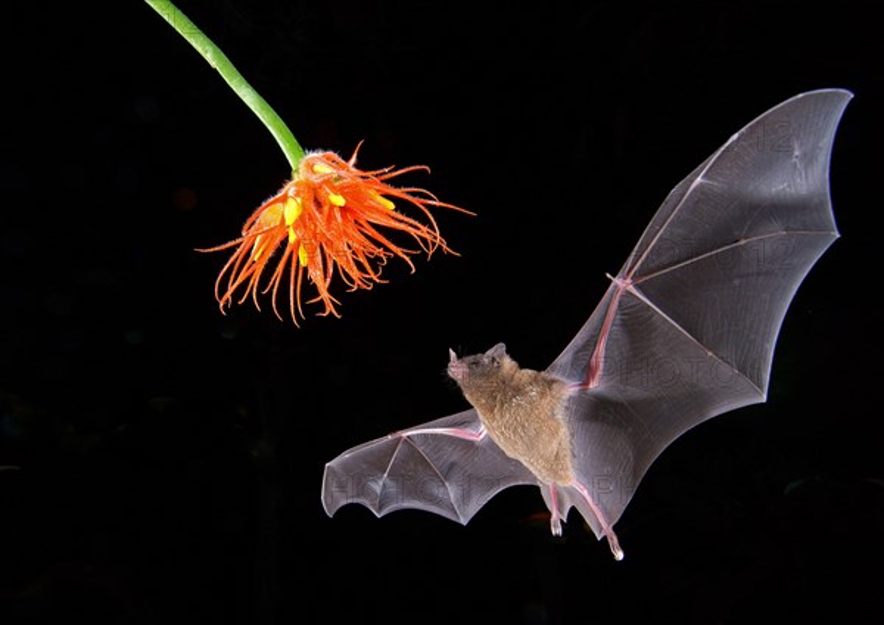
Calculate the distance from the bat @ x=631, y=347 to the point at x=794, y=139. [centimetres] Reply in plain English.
In the real scene, the bat @ x=631, y=347 and the point at x=794, y=139 are separated by 9.7 centimetres, point to point.
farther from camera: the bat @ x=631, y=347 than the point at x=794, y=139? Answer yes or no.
yes
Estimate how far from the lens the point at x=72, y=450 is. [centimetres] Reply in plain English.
The point at x=72, y=450 sits 49.4 centimetres from the camera.
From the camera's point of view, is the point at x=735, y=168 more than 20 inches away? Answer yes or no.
no
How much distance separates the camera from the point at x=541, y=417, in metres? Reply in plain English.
Relative to the camera, the point at x=541, y=417 sits at a depth of 0.400 metres.
